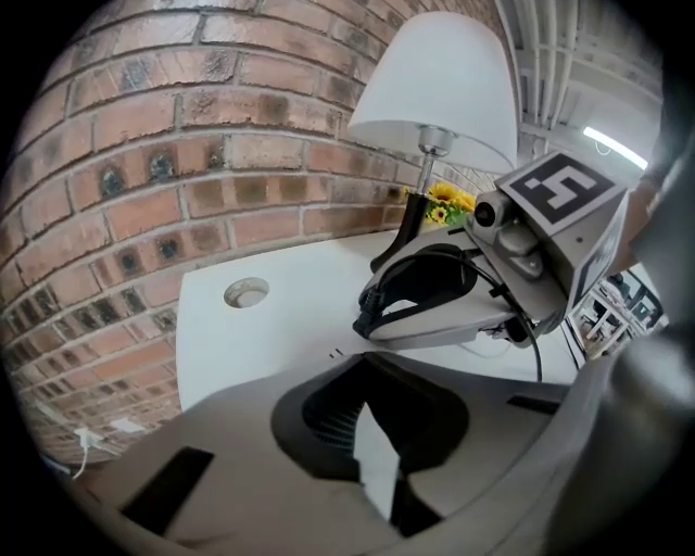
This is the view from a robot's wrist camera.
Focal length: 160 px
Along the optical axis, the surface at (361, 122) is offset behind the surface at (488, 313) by 3.9 cm.
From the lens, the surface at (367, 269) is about 27.4 cm away.
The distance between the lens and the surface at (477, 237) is 11.0 cm.
